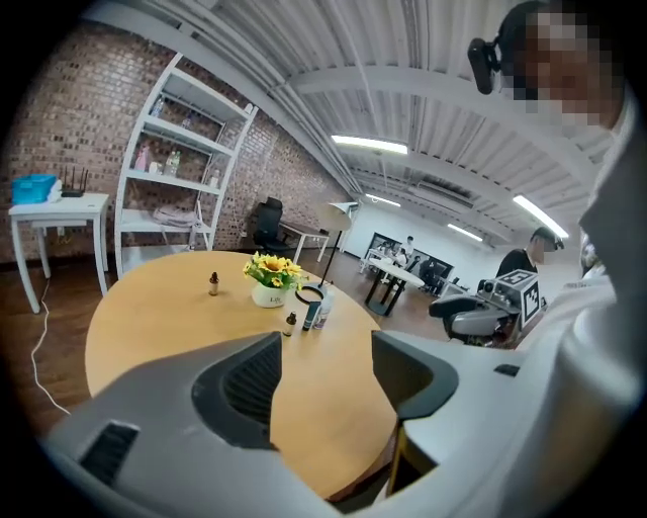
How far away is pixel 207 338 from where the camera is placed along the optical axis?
29.3cm

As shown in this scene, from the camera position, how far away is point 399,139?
2253mm

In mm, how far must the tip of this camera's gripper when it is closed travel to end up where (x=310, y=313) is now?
376

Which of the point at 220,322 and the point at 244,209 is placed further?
the point at 244,209

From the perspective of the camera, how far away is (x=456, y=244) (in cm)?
437.6

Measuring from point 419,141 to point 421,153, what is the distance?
33.5 centimetres

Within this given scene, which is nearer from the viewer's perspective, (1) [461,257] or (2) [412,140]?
(2) [412,140]

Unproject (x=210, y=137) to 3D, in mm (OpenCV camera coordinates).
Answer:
(-1468, -1476, 1365)

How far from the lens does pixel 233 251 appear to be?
8.046 ft

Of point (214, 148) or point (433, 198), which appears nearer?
point (214, 148)

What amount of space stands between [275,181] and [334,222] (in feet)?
8.55

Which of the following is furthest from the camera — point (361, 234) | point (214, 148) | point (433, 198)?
point (361, 234)

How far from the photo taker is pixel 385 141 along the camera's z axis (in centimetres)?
169.6

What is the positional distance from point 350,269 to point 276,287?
4.01 m

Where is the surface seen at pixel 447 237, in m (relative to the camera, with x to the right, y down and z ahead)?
(4.181, -0.563, 4.482)

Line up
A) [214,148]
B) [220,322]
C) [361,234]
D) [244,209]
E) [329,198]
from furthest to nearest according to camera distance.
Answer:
[361,234] → [329,198] → [244,209] → [214,148] → [220,322]

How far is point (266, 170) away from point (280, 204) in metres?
0.66

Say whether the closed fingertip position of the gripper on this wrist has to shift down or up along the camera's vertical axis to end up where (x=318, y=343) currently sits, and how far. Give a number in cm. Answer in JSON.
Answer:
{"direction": "down", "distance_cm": 22.8}

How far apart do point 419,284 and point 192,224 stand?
2.94m

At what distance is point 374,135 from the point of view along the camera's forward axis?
7.968ft

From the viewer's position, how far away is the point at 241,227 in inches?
95.34

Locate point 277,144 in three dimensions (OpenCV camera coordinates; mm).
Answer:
(-866, -1924, 2280)

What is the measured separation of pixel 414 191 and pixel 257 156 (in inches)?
140.20

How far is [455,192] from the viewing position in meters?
2.87

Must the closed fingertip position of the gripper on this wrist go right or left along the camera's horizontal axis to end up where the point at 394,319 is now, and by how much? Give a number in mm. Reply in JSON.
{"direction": "right", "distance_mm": 1171}

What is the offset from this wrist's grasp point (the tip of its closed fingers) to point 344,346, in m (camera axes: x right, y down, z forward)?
(0.049, 0.253, 0.345)

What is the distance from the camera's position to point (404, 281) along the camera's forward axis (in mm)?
2235
